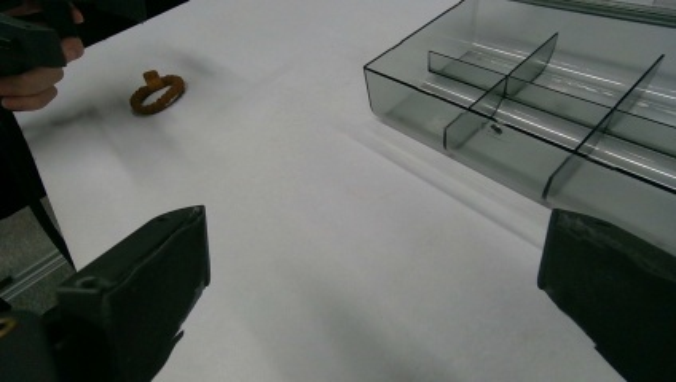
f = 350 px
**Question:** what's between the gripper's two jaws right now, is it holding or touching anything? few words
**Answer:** Nothing, the jaws are open and empty.

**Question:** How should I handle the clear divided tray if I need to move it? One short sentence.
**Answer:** Grip it gently by an outer wall and keep it level, avoiding the thin dividers.

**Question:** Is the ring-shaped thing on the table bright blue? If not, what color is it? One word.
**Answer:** Brown

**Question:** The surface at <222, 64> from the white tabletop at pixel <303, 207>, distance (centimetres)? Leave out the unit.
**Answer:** 21.8

